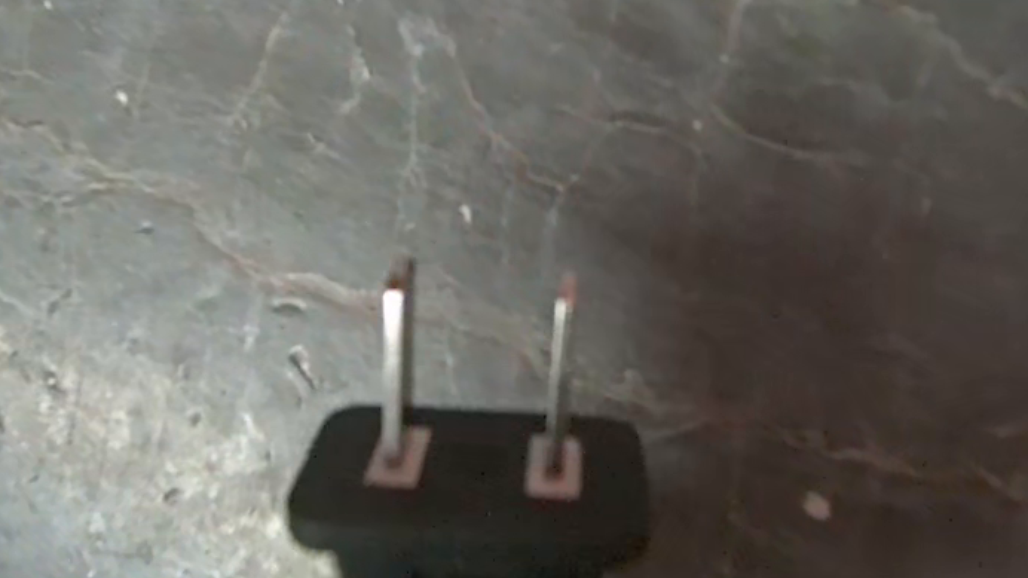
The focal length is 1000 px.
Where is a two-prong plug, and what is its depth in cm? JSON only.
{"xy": [473, 517], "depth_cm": 7.5}
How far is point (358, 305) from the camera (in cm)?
12.7
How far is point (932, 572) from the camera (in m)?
0.12
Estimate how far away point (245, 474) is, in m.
0.13
